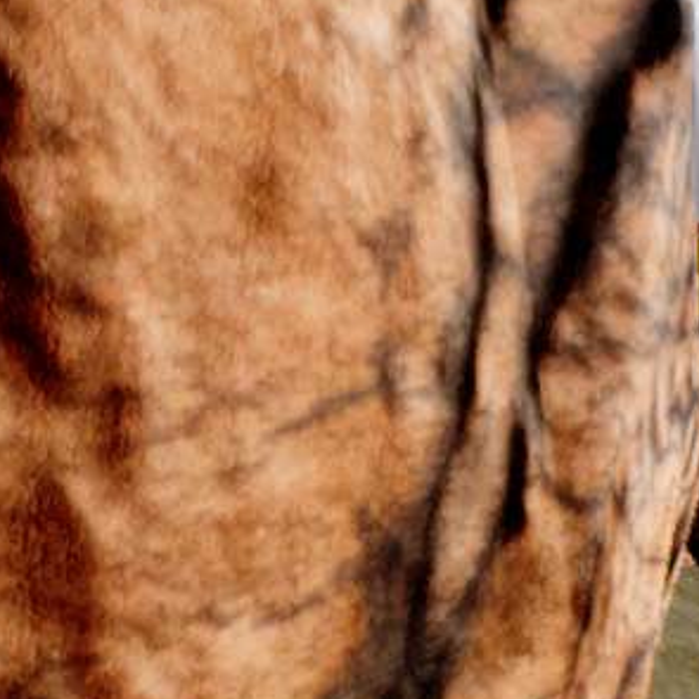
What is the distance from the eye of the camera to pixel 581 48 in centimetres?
477

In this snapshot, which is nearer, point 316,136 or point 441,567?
point 316,136

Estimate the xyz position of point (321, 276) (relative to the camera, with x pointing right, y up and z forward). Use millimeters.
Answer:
(-138, 283, 3362)

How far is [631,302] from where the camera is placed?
16.2 ft

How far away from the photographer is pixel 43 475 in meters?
2.60

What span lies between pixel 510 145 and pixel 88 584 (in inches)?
126

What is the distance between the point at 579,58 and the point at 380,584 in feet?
10.1

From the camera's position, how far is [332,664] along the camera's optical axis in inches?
136

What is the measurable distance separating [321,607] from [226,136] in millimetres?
2053

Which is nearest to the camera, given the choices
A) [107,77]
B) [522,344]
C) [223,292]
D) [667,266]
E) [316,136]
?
[107,77]

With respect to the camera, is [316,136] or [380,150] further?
[380,150]

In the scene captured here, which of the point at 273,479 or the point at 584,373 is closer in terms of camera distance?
the point at 273,479

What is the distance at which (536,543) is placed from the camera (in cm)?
438

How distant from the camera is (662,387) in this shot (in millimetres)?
5496

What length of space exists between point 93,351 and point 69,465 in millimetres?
427

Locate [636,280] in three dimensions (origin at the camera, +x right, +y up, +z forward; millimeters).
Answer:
(1651, 338, 4960)

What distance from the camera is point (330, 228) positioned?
11.1 feet

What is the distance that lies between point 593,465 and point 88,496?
3182mm

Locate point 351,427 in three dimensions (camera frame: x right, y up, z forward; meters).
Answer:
(0.00, -0.37, 3.49)

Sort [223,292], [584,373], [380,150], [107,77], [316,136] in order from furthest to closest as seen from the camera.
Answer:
1. [584,373]
2. [380,150]
3. [316,136]
4. [223,292]
5. [107,77]

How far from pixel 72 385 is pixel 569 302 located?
3027 mm

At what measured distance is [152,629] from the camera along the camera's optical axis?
2867 millimetres

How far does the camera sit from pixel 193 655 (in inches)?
117
